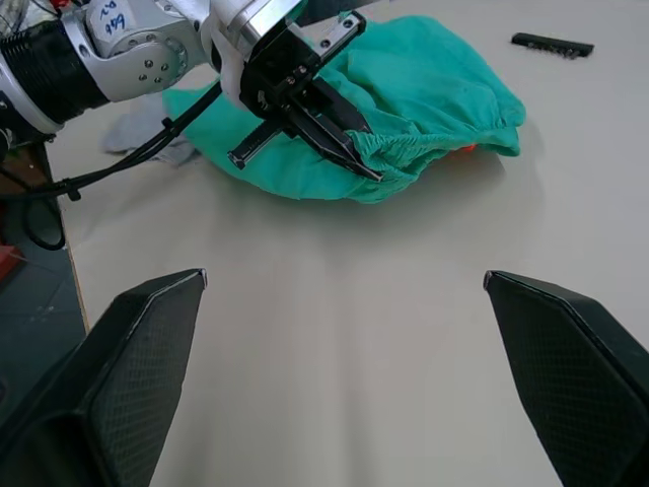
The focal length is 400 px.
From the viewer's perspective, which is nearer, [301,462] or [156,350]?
[156,350]

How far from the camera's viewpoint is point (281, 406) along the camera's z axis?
220 mm

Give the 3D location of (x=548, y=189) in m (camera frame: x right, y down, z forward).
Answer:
(0.167, -0.038, 0.293)

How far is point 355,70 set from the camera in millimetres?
345

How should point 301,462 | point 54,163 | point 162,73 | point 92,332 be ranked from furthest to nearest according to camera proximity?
point 54,163, point 162,73, point 301,462, point 92,332

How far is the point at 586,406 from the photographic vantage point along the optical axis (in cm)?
6.5

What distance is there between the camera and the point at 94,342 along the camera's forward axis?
0.063m

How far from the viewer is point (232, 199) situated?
14.00 inches

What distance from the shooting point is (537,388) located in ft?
0.256

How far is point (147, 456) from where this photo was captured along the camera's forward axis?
68 mm

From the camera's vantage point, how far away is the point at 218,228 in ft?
1.092

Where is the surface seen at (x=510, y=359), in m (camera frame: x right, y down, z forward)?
(0.043, 0.028, 0.091)

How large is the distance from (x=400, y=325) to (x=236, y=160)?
0.146 meters

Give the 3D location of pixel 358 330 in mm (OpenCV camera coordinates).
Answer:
(21, 55, 244)

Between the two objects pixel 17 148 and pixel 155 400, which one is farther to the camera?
pixel 17 148

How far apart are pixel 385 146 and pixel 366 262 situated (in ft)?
0.262

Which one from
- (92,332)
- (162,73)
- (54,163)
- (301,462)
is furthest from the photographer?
(54,163)

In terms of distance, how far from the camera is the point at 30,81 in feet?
0.832

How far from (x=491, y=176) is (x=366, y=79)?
0.431 feet

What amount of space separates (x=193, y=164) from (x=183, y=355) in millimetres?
352

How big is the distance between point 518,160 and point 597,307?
282 mm

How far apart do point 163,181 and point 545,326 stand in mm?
388

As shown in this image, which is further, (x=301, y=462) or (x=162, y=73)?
(x=162, y=73)
